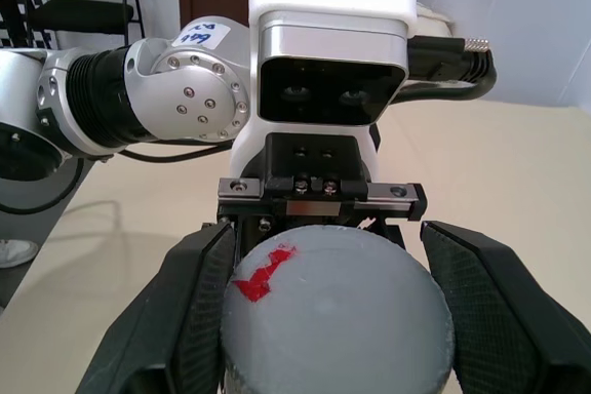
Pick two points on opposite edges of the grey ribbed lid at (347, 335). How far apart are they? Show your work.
Physical span ≈ 4.4 cm
Opposite edges: (223, 335), (452, 335)
Span in pixels = 452 − 223 = 229 px
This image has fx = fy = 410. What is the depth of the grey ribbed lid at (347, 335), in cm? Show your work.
Distance = focal length × physical span ÷ span in pixels = 410 × 4.4 ÷ 229 = 7.9 cm
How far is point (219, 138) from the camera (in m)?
0.250
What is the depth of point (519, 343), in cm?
6.1
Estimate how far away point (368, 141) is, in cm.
15.8
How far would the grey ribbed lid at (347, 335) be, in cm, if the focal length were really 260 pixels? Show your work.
Distance = focal length × physical span ÷ span in pixels = 260 × 4.4 ÷ 229 = 5.0 cm
